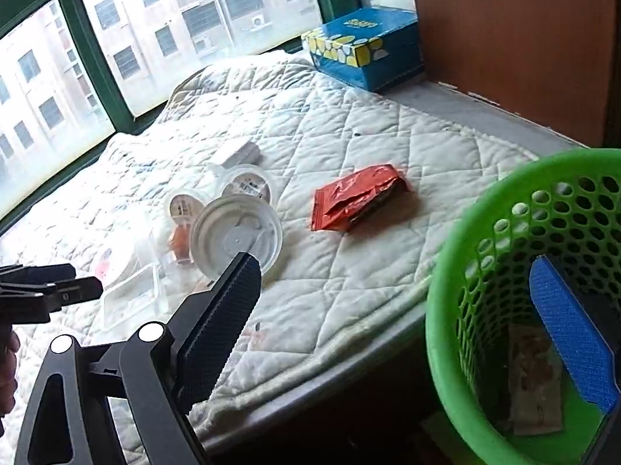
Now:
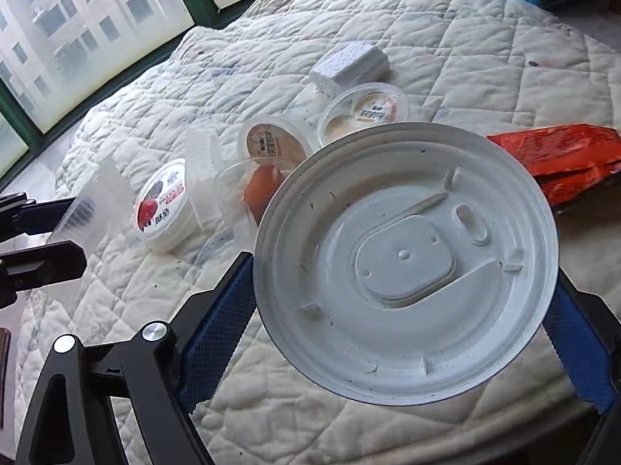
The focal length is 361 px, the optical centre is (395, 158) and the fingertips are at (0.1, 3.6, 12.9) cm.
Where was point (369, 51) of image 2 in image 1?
[246, 143]
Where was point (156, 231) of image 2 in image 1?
[111, 280]
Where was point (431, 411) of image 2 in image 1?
[291, 347]
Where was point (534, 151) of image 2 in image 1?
[340, 188]
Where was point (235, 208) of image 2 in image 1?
[167, 256]
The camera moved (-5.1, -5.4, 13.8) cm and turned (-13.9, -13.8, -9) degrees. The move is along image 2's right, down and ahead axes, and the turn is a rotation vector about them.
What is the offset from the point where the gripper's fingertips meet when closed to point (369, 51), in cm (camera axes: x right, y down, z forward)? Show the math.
Same point in image 1: (246, 143)
Lens distortion: too large to triangulate
Estimated depth ≈ 33.4 cm
Right of the camera ≈ -2.4 cm
Down from the camera ≈ -10.3 cm
From the fingertips = (right, down, depth) - fingertips = (-2.4, -10.3, 33.4) - (0.1, 3.6, 12.9) = (-2.5, -13.9, 20.5) cm
Would closing now pinch that exact spot? no
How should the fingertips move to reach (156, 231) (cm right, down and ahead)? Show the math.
Same point in image 1: (111, 280)
Lens distortion: too large to triangulate
Estimated depth ≈ 25.5 cm
Right of the camera ≈ -20.5 cm
Down from the camera ≈ 6.3 cm
From the fingertips = (right, down, depth) - fingertips = (-20.5, 6.3, 25.5) - (0.1, 3.6, 12.9) = (-20.6, 2.7, 12.6) cm
Would closing now pinch that exact spot? no
